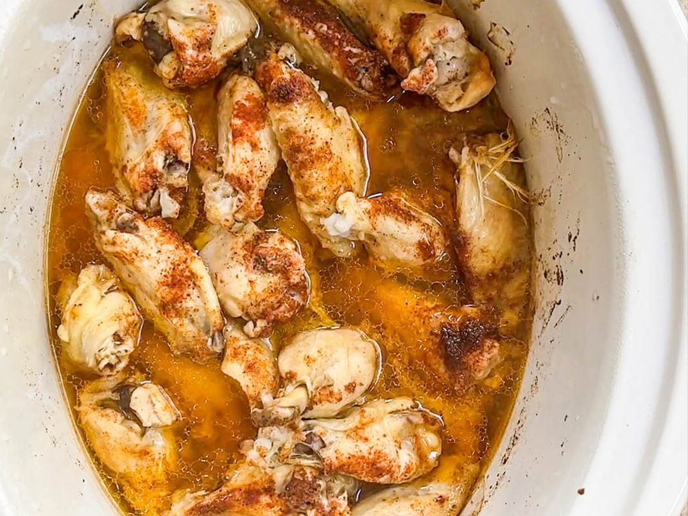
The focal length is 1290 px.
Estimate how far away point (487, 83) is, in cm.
50.1
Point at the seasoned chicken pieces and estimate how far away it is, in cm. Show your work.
Position in the image: (313, 144)
Edges: (276, 52), (352, 251)
Size in the image = sqrt((352 - 276)**2 + (251 - 52)**2) = 213 px
Physical size ~ 8.3 cm
Depth = focal length * physical size / size in the image = 1290 * 8.3 / 213 = 50.3 cm
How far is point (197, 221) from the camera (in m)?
0.525
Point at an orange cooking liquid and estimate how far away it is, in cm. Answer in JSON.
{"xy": [334, 297], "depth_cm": 52.6}
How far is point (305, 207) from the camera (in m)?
0.511
